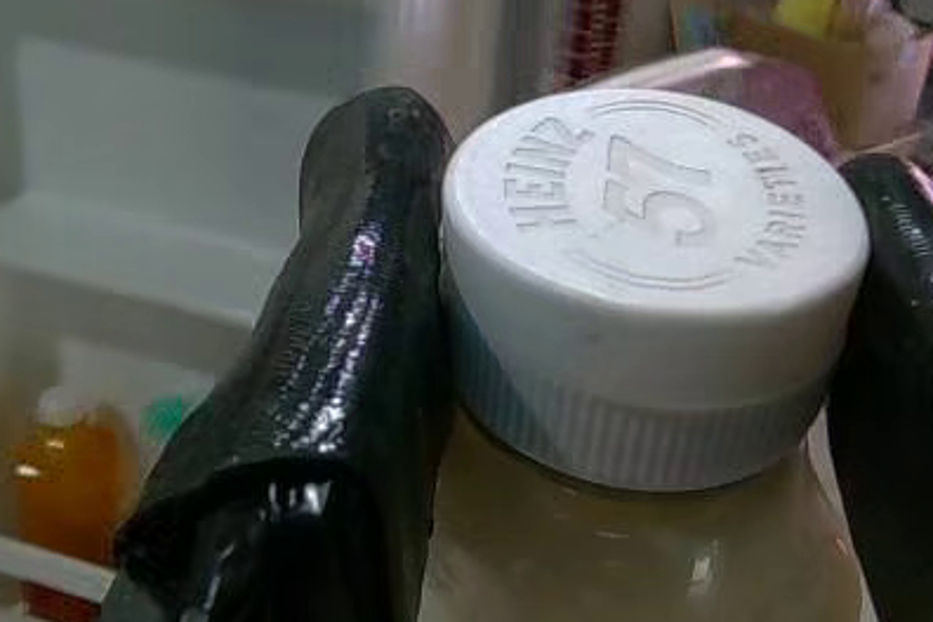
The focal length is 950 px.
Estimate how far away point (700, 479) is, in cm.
7.7
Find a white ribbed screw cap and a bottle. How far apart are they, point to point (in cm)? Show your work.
White ribbed screw cap: at (656, 253), depth ≈ 7.4 cm
Bottle: at (639, 583), depth ≈ 8.3 cm
Difference across the image ≈ 2.9 cm
Depth difference = 8.3 − 7.4 = 0.9 cm
Distance = √(difference across the image² + depth difference²) = √(2.9² + 0.9²) = 3.0 cm
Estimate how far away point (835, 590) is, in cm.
9.0
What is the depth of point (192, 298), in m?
0.56
